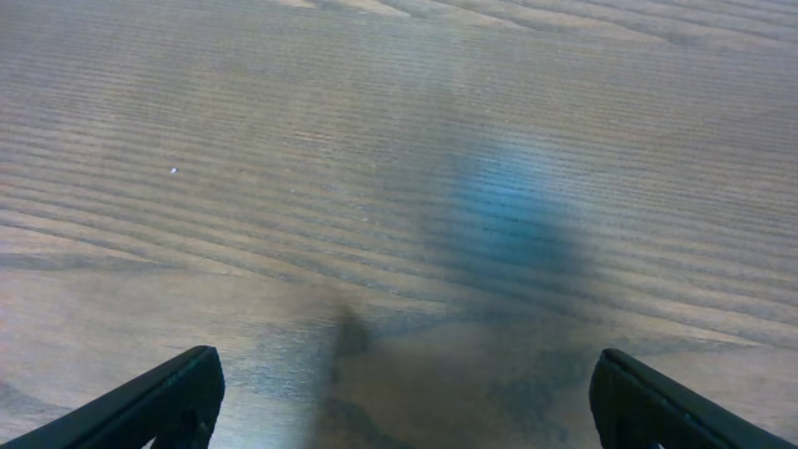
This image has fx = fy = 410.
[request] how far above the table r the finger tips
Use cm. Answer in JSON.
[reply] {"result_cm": 7.3}
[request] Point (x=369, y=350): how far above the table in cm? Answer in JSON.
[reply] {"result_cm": 0.0}
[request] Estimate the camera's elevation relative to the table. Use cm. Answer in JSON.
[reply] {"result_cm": 17.4}
